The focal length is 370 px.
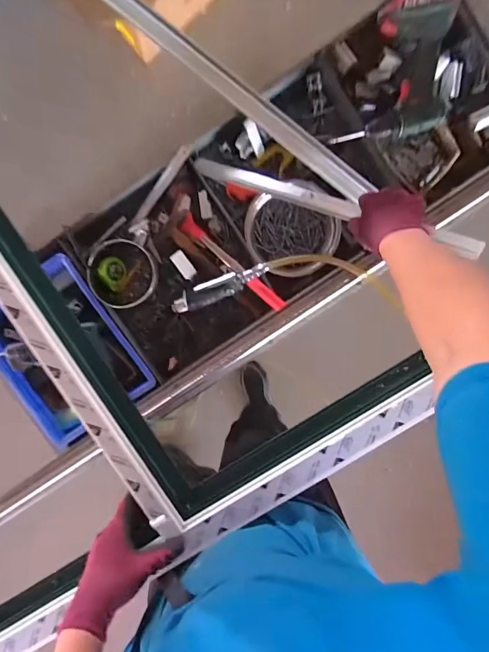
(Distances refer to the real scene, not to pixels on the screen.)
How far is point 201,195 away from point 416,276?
0.563m

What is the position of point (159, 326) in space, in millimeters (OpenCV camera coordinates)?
(-206, 1, 893)

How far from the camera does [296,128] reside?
0.803 meters

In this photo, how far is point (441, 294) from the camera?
0.387 metres

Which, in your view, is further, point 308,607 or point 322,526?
point 322,526

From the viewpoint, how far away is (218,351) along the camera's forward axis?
75.1 cm

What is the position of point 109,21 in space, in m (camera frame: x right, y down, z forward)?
(-0.429, -0.958, 1.191)

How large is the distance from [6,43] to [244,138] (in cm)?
80.6

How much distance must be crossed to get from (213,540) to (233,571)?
0.271 ft

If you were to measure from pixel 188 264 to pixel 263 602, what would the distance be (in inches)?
24.93

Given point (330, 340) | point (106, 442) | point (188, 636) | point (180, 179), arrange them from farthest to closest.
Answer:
point (330, 340)
point (180, 179)
point (106, 442)
point (188, 636)

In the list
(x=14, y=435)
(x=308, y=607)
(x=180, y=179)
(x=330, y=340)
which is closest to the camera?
(x=308, y=607)

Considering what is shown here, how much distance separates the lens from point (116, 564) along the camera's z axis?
46.8 cm

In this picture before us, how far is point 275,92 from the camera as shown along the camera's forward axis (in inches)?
33.69

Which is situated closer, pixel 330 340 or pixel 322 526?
pixel 322 526

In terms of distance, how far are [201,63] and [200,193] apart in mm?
249

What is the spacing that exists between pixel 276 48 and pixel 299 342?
3.629 feet

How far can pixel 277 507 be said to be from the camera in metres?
0.542

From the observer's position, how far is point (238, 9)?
1479 mm

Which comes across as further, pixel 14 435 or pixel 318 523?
pixel 14 435

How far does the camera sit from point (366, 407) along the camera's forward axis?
562mm

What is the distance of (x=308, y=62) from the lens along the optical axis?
84.0 centimetres

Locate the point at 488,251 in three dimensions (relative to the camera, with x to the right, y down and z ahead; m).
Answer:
(0.509, -0.155, 0.815)
